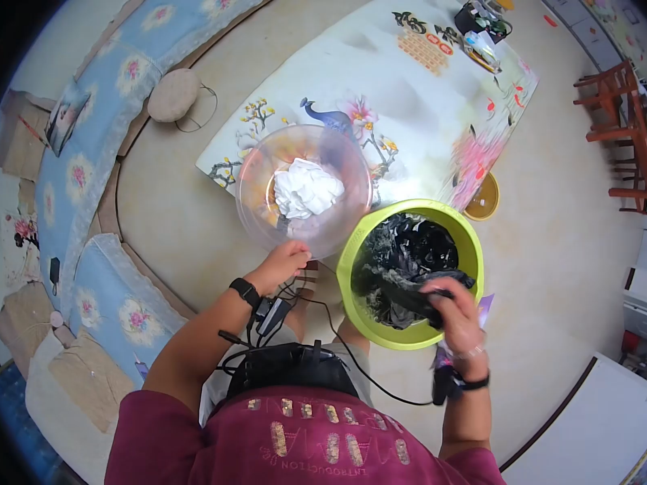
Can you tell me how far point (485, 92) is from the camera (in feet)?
2.283

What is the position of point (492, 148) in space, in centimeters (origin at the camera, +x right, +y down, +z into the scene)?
(61.3, -36.3, 72.0)

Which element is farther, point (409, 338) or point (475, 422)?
point (409, 338)

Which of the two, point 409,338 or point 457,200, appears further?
point 457,200

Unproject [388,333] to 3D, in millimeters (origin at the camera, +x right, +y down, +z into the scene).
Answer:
(177, 252, 639)

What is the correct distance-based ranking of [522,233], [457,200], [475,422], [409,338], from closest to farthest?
1. [475,422]
2. [409,338]
3. [457,200]
4. [522,233]

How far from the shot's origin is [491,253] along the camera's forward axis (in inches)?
49.92

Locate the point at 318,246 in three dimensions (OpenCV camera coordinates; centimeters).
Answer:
(-1.6, 1.3, 75.0)

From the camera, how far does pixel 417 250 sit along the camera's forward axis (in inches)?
25.51

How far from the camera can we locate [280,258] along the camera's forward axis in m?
0.430

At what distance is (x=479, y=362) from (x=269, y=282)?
0.345m

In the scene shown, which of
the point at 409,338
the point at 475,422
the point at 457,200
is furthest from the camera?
the point at 457,200

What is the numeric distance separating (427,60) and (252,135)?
681 millimetres

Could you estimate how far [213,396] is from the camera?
0.355m

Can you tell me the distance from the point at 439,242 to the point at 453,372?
0.427 m

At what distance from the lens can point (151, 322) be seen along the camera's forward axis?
792mm

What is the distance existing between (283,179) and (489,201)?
3.059 ft

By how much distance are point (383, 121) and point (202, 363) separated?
782 mm

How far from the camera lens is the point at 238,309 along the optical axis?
35.0 centimetres

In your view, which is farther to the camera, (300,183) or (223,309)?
(300,183)

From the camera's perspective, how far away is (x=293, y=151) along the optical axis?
2.337 ft

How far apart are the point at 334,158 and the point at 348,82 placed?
10.60 inches

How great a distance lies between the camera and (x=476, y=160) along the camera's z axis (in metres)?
0.731
